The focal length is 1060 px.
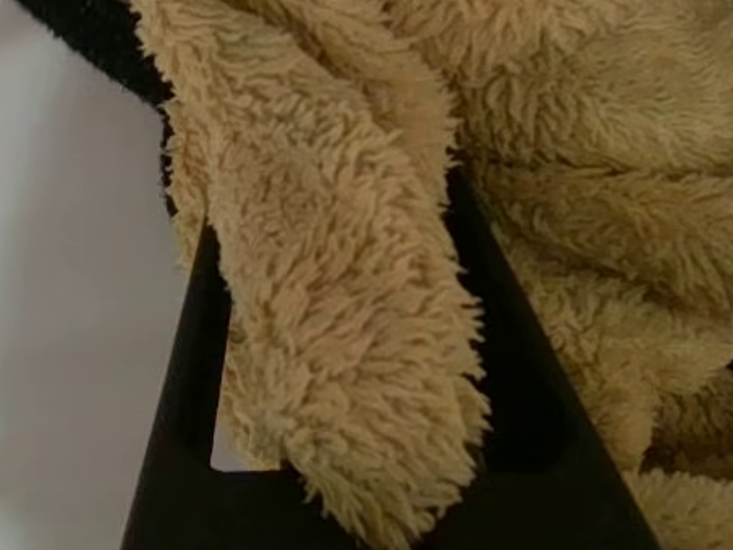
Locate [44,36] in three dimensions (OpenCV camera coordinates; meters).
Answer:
(-0.046, -0.034, 0.146)

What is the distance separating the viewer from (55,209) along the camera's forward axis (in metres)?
0.15

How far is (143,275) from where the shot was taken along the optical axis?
155 millimetres

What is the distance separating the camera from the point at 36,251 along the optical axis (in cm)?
15.3

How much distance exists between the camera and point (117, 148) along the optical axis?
0.15 m

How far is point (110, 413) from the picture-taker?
0.522 feet

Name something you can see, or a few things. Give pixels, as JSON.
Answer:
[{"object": "towel", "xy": [575, 10]}]

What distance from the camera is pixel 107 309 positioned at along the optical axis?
15.6 cm

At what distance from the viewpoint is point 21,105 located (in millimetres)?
148

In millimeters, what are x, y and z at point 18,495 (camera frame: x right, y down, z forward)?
(-53, 34, 158)

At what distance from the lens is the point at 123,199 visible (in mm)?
152
